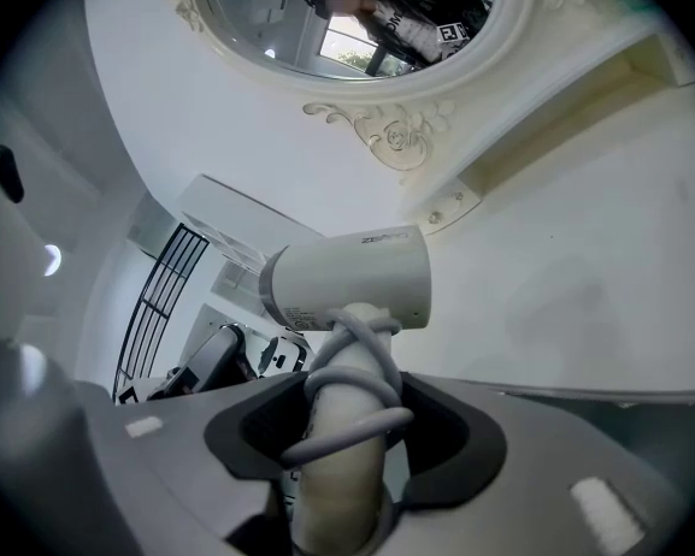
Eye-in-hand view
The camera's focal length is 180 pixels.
In terms of distance to the camera, which is greater: the spot at pixel 217,255 or the white plastic hair dryer @ 353,284? -> the spot at pixel 217,255
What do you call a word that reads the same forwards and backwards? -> It is called a palindrome.
Next, the distance between the spot at pixel 217,255 and the white plastic hair dryer @ 353,284. -> 136.4 inches
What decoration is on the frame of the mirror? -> It has a raised, carved-looking design of a rose and curling leaves.
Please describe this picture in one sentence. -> A gripper holds a white hair dryer by its handle, with the cord wrapped around it, in front of a white wall and an ornate framed mirror.
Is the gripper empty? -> No, it's holding something.
